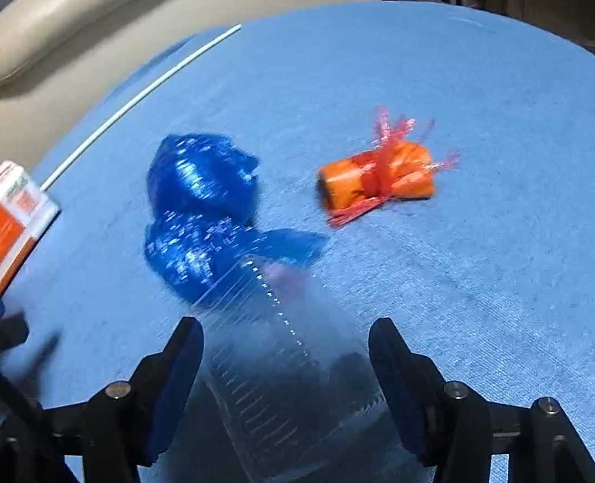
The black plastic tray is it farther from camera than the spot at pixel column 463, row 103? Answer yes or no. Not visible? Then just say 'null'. null
Determine whether the blue counter at column 525, row 286 is located at a distance greater than 10 cm from the camera. Answer yes or no. Not visible? Then just say 'null'. yes
Which is nearer to us in this shot, the crumpled blue plastic bag or the spot at pixel column 163, row 431? Not visible? Then just say 'null'. The spot at pixel column 163, row 431 sits closer.
If I'm looking through this camera, how far away is the spot at pixel column 139, row 148? Report lengths in centimetres. A rough figure will do. Looks like 31 cm.
The spot at pixel column 90, row 307 — depth? Report lengths in centimetres. A rough figure will do. 20 cm.
